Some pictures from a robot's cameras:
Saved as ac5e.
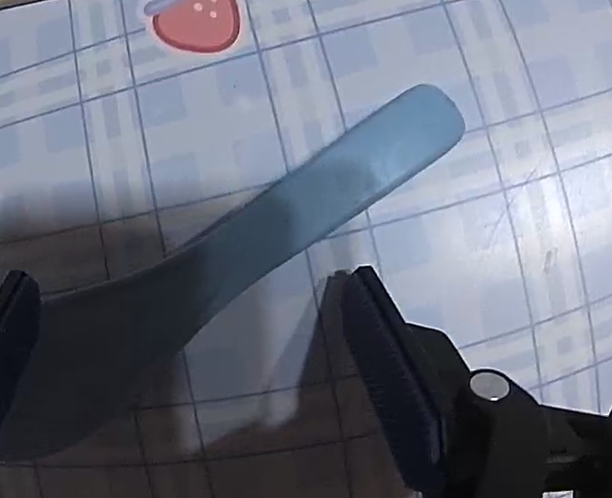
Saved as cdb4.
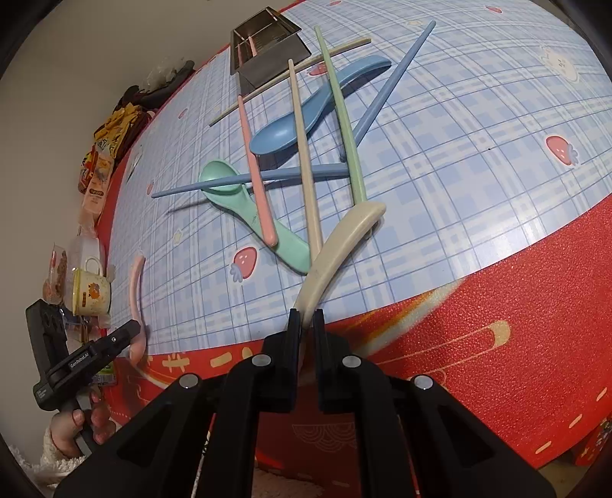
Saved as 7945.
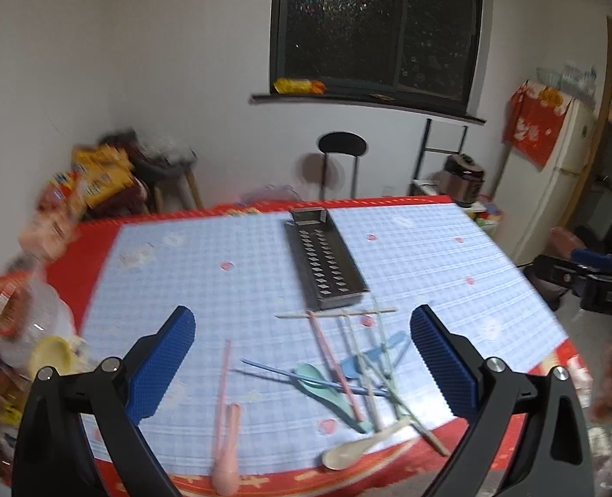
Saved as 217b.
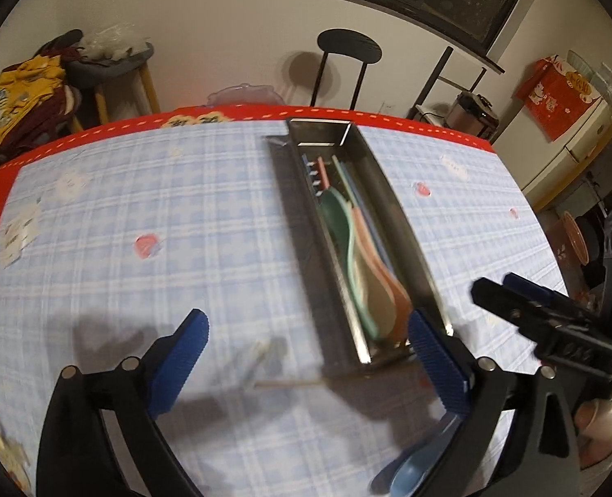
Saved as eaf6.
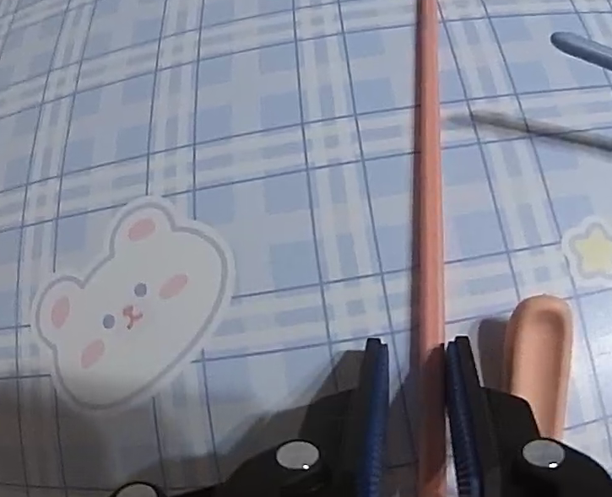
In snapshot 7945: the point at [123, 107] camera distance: 988 millimetres
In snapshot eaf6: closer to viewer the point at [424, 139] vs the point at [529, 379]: the point at [529, 379]
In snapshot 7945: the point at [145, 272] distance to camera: 522 millimetres
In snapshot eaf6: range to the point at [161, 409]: 136 millimetres
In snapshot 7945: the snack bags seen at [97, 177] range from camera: 745 millimetres
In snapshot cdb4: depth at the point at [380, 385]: 63 millimetres
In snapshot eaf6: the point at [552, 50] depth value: 152 millimetres
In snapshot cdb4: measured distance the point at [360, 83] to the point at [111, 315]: 543 millimetres
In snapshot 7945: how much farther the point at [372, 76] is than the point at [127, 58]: 465 millimetres
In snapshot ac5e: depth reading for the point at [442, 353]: 93 millimetres
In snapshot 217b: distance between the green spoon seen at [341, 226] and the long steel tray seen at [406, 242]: 71 millimetres
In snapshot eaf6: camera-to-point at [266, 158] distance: 155 millimetres
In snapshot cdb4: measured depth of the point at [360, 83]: 160 millimetres
